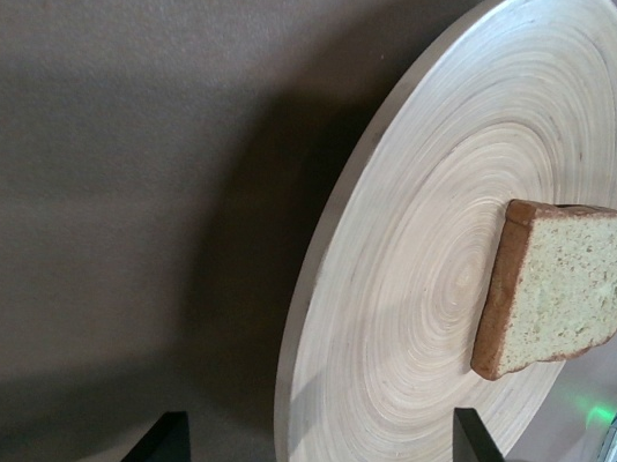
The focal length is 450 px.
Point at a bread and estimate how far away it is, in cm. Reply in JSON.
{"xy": [570, 262], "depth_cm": 28.3}
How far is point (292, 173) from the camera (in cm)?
16.4
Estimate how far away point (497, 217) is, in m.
0.258
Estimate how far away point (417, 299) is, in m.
0.227
